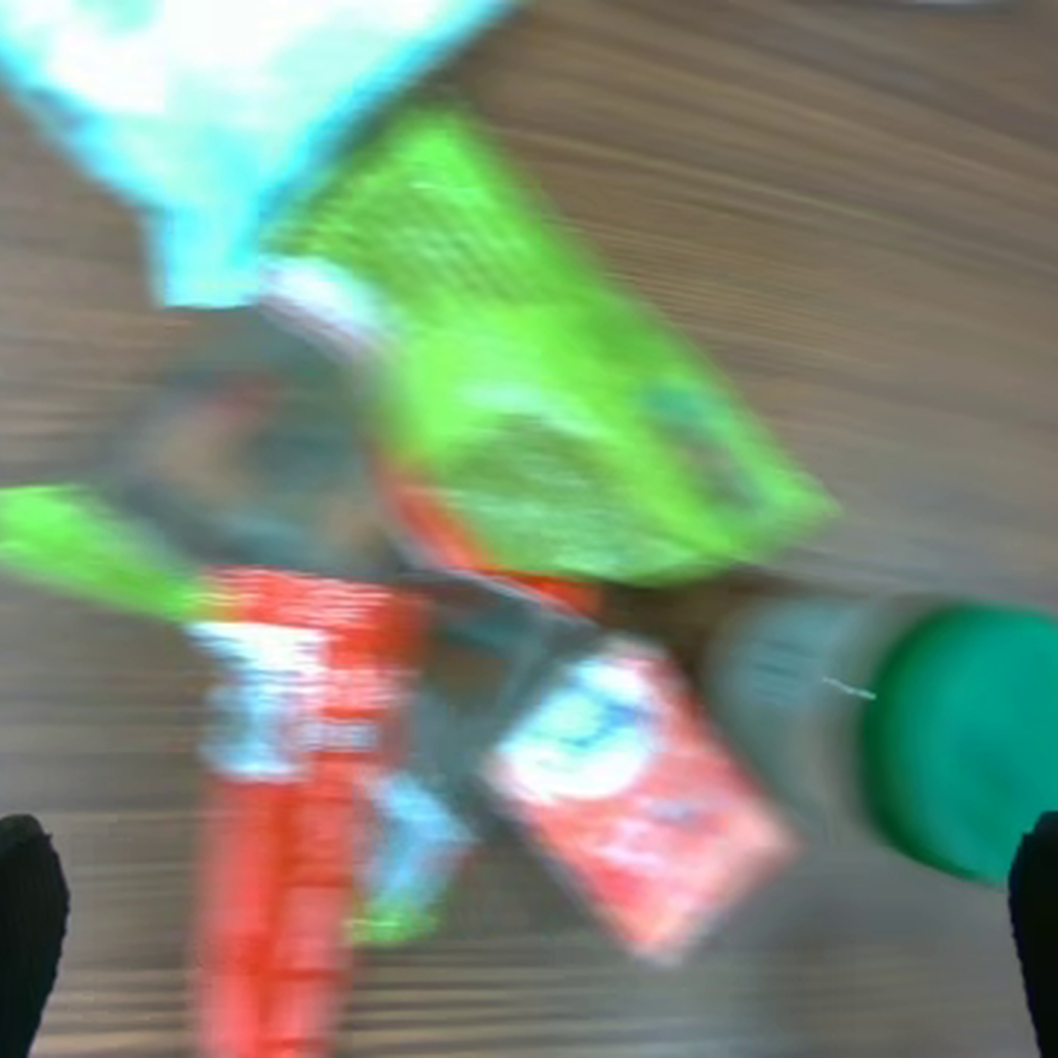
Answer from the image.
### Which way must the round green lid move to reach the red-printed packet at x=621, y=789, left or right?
left

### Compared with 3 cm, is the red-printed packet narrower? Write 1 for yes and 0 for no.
0

